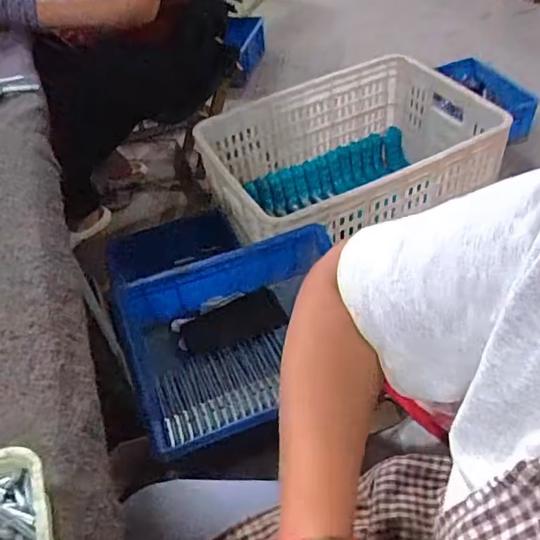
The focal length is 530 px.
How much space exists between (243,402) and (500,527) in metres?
0.509

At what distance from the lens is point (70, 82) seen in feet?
4.736

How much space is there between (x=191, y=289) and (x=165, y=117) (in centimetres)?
106.7

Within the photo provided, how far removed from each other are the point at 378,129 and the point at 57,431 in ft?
3.945

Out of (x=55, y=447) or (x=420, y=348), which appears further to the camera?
(x=55, y=447)

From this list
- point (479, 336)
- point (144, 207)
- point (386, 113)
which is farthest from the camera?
point (144, 207)

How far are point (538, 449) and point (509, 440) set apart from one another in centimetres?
2.3

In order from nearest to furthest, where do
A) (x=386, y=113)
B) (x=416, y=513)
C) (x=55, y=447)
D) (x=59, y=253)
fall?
(x=55, y=447), (x=416, y=513), (x=59, y=253), (x=386, y=113)

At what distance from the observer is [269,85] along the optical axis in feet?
6.988

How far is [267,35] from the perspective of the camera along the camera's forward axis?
2023 mm

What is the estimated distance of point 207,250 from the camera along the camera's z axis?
1.347 metres

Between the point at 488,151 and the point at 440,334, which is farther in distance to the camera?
the point at 488,151

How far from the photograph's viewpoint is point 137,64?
4.737ft

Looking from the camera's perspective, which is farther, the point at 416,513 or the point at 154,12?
the point at 154,12

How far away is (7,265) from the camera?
1.752 feet

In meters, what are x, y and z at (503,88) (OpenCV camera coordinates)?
(0.664, -0.515, 1.513)

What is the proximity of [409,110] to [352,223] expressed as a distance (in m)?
0.465

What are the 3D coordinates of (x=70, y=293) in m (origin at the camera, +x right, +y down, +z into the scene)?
(-0.196, 0.023, 0.529)

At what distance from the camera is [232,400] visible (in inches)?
29.16

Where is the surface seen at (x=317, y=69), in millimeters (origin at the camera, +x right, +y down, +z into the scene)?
(197, -841, 2246)

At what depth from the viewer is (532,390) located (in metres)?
0.247

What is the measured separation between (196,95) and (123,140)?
280mm

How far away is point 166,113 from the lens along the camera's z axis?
5.676ft
